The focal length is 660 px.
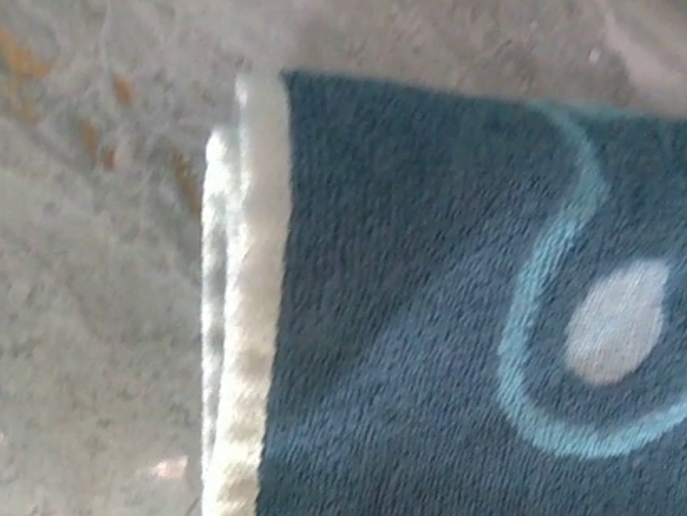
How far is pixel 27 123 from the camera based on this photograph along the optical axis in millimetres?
104

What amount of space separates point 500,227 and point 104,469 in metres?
0.08

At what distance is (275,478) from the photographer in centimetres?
11.6

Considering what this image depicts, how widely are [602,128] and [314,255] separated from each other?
5.9cm

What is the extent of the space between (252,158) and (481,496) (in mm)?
79

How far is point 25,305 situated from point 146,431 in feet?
0.10

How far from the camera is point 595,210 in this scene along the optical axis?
0.12 m

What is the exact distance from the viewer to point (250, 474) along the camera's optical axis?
0.12 meters

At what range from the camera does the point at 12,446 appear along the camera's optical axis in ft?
0.36

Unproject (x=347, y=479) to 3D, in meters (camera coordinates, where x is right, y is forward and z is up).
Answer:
(0.001, 0.119, -0.041)

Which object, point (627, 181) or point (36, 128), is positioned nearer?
point (36, 128)

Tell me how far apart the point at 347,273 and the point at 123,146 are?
1.65 inches

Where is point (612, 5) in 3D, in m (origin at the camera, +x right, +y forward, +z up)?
(0.052, 0.130, 0.049)

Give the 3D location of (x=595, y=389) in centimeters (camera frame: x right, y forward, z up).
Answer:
(5.1, 13.0, -2.7)

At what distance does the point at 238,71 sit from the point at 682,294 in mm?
96

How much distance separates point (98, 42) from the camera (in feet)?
0.34

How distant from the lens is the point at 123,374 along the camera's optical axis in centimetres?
11.3

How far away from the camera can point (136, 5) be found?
0.11 metres

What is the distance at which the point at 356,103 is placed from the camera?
0.369ft
